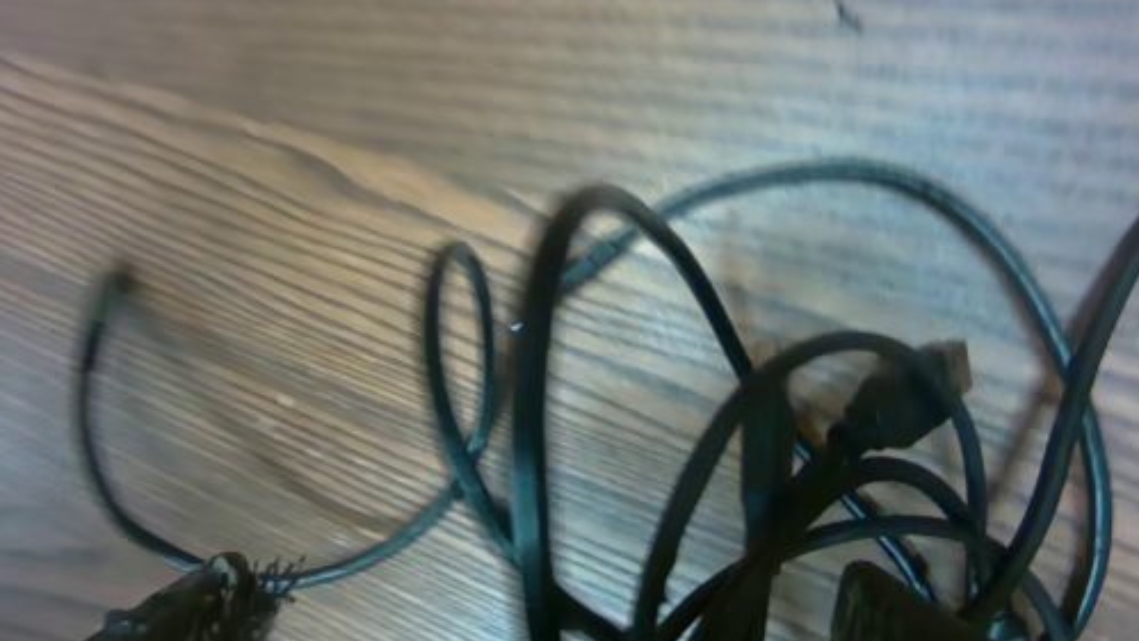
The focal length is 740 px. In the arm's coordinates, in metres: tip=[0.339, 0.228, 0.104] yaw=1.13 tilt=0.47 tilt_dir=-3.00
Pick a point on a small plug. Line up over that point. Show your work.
Small plug: at (898, 411)
Going straight down, the gripper lands at: (673, 438)
Offset right in the image ≈ 0.056 m
Offset up in the image ≈ 0.010 m
Image right, in the arm's axes = (cos(yaw), sin(yaw)) = (cos(1.13), sin(1.13)) = (0.427, 0.904)
Image up, in the arm's axes = (-sin(yaw), cos(yaw)) = (-0.904, 0.427)
Move = offset right × image right + offset up × image up = 0.056 × (0.427, 0.904) + 0.010 × (-0.904, 0.427) = (0.015, 0.055) m
Target = tip + move = (0.339, 0.228) + (0.015, 0.055) = (0.354, 0.283) m
Length of the move = √(0.015² + 0.055²) = 0.057 m
Lined up before moving (within 0.02 m)? 0.057 ≥ 0.02, so no
